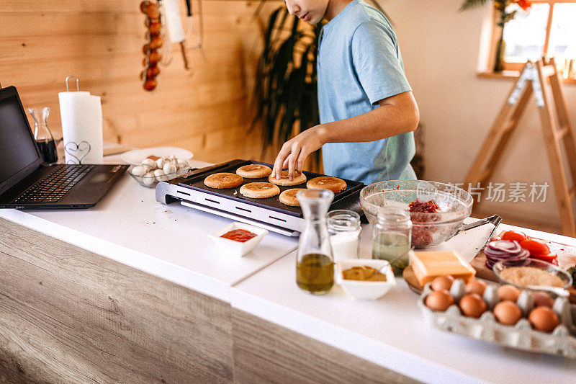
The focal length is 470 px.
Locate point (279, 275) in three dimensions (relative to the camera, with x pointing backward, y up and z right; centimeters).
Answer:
(-105, -18, -2)

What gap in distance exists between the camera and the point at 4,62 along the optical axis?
2109mm

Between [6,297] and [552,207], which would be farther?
[552,207]

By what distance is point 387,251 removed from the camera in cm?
103

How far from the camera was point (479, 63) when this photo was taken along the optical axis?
355 centimetres

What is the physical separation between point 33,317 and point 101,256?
1.65 ft

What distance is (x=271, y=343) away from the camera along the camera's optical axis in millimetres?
971

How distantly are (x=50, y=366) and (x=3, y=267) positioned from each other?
1.22ft

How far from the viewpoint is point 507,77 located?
3.43m

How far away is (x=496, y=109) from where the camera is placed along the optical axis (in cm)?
356

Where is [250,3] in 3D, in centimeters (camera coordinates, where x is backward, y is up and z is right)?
(-334, 133, -26)

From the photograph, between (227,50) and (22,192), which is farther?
(227,50)

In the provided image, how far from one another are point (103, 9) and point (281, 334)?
2.15 meters

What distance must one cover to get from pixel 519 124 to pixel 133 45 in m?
2.76

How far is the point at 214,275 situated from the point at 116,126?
188cm

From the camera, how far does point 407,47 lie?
3.83 m

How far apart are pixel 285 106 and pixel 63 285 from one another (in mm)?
2207

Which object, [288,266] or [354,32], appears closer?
[288,266]

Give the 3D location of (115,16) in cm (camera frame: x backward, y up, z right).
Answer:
(-251, 93, -91)

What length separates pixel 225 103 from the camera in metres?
3.35

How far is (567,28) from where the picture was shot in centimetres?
338

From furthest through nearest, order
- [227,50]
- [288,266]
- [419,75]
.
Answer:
1. [419,75]
2. [227,50]
3. [288,266]

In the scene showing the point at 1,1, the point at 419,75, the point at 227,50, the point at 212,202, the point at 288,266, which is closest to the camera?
the point at 288,266
